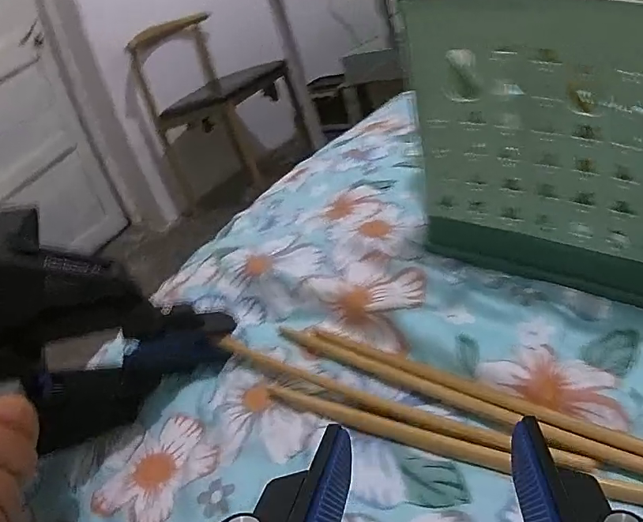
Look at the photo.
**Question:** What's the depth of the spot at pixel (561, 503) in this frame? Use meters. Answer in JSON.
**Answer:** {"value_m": 0.074}

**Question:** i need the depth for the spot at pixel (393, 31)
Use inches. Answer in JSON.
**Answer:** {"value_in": 67.0}

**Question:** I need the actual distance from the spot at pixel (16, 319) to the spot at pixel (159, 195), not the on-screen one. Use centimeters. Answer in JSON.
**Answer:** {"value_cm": 168.1}

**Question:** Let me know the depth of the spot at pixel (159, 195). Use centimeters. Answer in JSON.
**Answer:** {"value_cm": 177.3}

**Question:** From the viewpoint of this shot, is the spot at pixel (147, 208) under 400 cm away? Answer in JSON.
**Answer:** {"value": true}

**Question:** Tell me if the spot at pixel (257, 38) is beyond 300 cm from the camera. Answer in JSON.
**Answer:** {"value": false}

